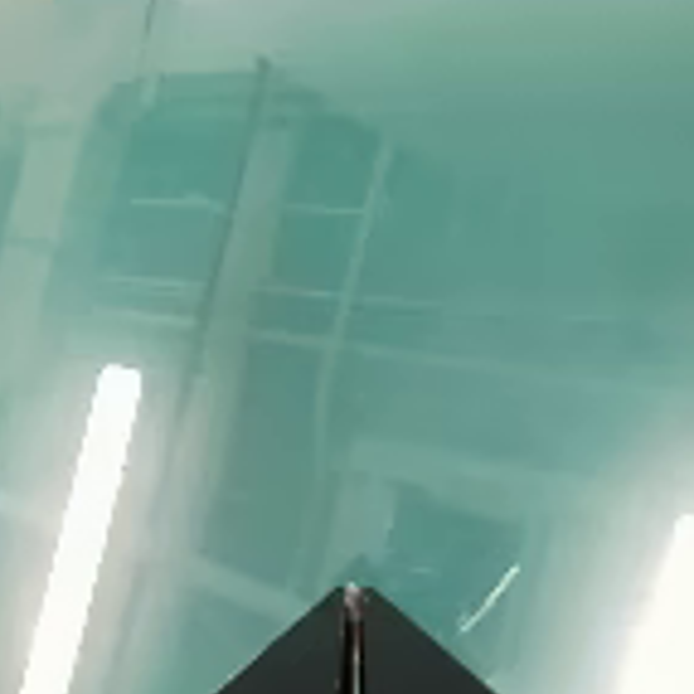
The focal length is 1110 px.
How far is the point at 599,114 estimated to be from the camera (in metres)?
0.410

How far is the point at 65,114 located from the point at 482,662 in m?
0.377

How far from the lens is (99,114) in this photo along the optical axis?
0.588 meters

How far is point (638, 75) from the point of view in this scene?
15.90 inches

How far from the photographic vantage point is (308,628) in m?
0.147

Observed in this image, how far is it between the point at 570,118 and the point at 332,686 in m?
0.321

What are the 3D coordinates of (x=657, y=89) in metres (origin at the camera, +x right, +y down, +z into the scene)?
(0.106, -0.087, 0.398)

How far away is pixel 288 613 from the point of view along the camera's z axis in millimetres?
449

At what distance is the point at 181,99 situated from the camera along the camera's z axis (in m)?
0.549

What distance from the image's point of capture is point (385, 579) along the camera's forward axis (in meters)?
0.425

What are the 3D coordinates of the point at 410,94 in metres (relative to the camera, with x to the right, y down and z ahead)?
(0.025, -0.101, 0.462)

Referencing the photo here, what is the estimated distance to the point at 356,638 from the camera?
0.487ft

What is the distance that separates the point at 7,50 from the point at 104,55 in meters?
0.094

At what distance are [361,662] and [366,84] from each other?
0.365 metres

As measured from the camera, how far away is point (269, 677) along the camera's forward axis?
0.428 ft

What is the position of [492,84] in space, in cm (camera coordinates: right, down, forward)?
(5.5, -9.9, 43.9)

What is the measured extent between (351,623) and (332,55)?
1.242ft
